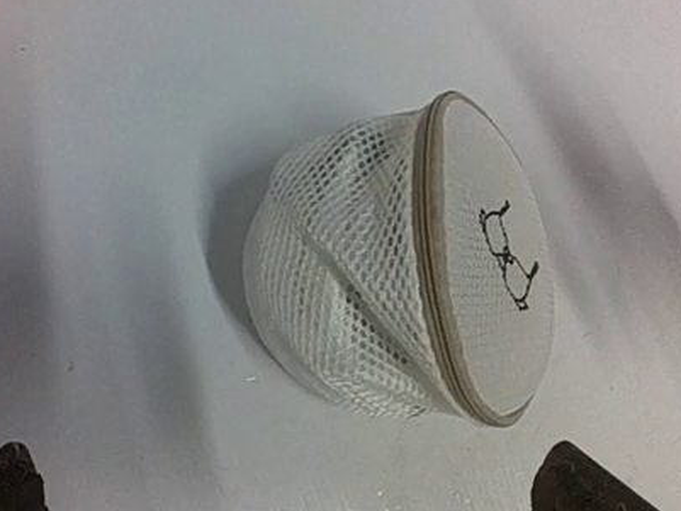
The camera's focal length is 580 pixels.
Give the depth of point 265,257 relative to the camera. [m] A rough figure will do. Answer: 0.26
Give the depth of point 491,223 relative to the camera. [m] A rough figure will do. Answer: 0.28
Give the depth of point 651,146 relative to the camera. [m] A rough figure will do. Answer: 0.48
Give the depth of point 664,505 relative to the camera. [m] A rough figure will do. Answer: 0.35
